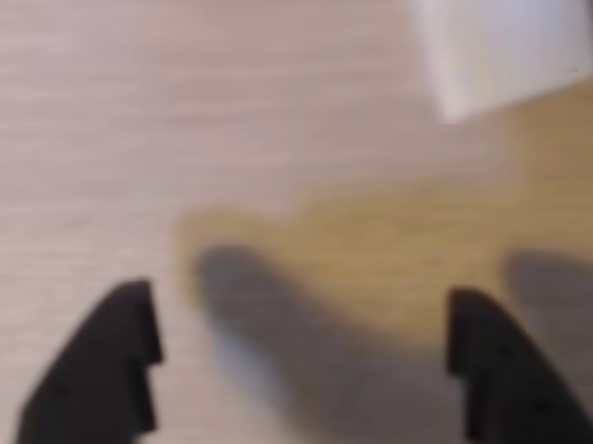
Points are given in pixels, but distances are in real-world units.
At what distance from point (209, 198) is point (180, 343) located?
0.034m

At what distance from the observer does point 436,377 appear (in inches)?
5.01

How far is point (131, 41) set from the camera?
4.99 inches

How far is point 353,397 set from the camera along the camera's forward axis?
130 millimetres

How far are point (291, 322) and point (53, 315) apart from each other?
53mm

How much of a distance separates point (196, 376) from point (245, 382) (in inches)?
0.45

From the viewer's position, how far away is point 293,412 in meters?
0.132

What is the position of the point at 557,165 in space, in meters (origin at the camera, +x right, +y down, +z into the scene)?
(0.057, -0.013, 0.120)

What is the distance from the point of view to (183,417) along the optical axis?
0.134 metres

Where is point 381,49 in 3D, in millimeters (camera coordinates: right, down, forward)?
(18, -36, 121)

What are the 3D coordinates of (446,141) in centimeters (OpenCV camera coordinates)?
(3.2, -1.8, 12.2)

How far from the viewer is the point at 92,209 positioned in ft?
0.429

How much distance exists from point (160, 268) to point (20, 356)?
0.126 feet

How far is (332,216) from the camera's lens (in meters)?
0.126

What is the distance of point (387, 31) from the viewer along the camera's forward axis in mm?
121

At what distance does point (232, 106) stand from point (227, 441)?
0.252 ft

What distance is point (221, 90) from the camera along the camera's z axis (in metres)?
0.126

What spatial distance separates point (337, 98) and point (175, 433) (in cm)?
8.5
